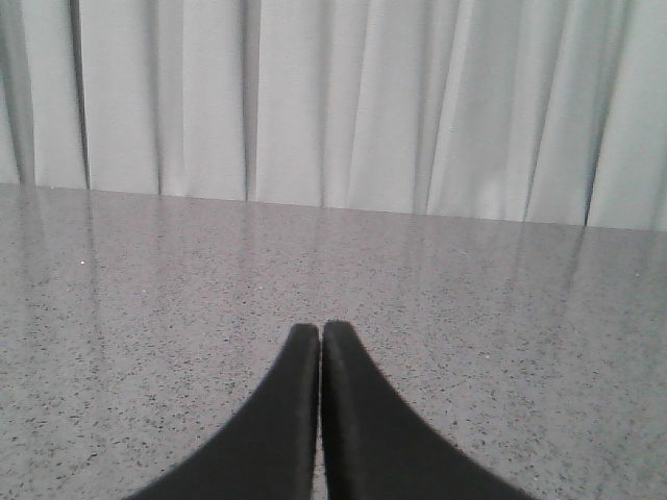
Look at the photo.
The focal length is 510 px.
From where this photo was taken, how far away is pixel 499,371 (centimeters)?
It's 37.4 cm away.
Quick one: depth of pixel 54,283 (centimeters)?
I'd estimate 47.1 cm.
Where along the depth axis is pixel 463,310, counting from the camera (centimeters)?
It's roughly 46.8 cm from the lens.
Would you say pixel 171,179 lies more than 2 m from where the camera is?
No
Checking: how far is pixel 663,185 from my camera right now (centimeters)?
I'd estimate 76.0 cm.
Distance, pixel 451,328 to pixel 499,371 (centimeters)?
Roughly 6.4 cm in a straight line.
